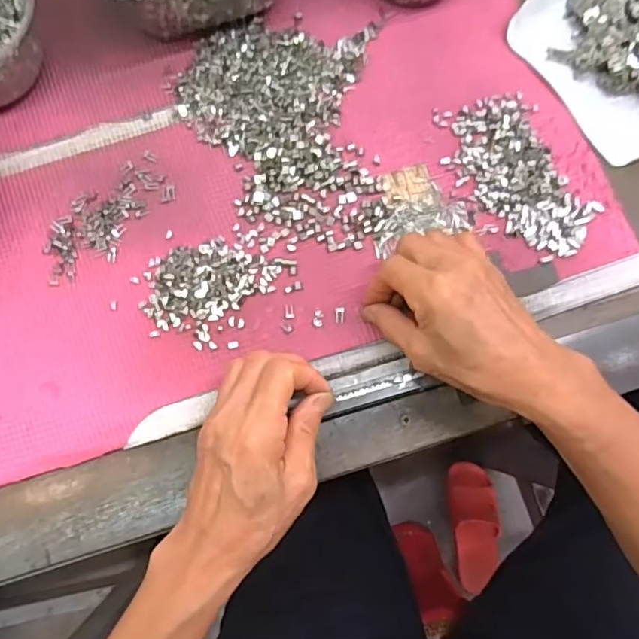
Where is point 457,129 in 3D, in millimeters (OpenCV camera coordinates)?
(103, -140, 425)

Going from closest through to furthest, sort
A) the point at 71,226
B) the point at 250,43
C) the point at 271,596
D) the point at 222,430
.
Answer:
the point at 222,430 < the point at 71,226 < the point at 250,43 < the point at 271,596

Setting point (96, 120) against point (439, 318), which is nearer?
point (439, 318)

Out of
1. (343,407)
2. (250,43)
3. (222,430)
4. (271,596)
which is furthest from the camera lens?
(271,596)

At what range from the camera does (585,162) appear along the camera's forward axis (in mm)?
421

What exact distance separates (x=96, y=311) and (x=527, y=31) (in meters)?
0.391

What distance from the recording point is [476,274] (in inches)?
12.33

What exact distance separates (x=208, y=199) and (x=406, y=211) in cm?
14.4

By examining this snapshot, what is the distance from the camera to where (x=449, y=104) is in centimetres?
43.2

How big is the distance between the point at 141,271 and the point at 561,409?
28.3cm

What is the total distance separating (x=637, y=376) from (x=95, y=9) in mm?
500

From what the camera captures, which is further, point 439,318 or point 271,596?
point 271,596

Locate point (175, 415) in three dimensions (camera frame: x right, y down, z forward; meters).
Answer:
(-0.097, 0.065, 0.355)

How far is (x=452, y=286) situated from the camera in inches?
12.05

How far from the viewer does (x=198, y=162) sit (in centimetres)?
41.0

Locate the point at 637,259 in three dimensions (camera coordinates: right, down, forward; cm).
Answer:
(22.6, -4.1, 40.3)

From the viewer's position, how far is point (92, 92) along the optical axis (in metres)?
0.426

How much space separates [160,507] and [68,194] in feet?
0.773

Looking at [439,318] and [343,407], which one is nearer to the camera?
[439,318]

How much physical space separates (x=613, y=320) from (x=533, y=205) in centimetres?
10.0

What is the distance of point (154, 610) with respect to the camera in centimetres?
27.5

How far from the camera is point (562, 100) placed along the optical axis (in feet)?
1.444

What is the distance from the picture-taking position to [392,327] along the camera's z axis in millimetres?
345
